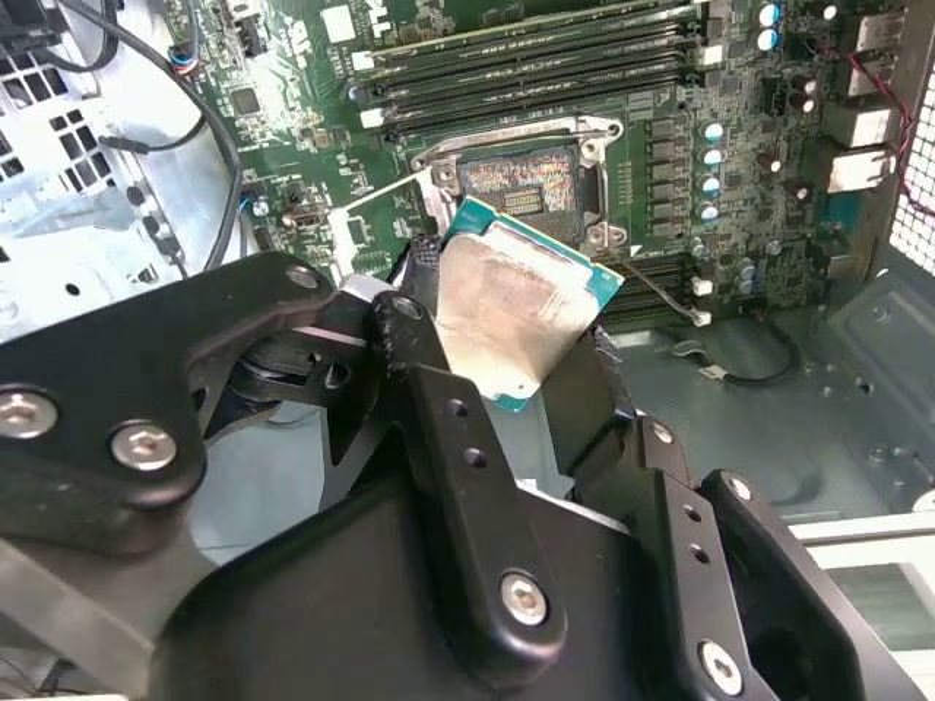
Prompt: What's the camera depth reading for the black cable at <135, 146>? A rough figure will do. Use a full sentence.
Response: From where the picture was taken, the black cable at <135, 146> is about 29 centimetres away.

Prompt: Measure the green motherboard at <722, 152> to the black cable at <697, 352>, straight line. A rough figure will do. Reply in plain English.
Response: Straight-line distance, the green motherboard at <722, 152> to the black cable at <697, 352>: 11 centimetres.

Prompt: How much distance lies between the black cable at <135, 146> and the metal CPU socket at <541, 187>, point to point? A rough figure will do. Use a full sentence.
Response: Measured point to point, the black cable at <135, 146> and the metal CPU socket at <541, 187> are 20 centimetres apart.

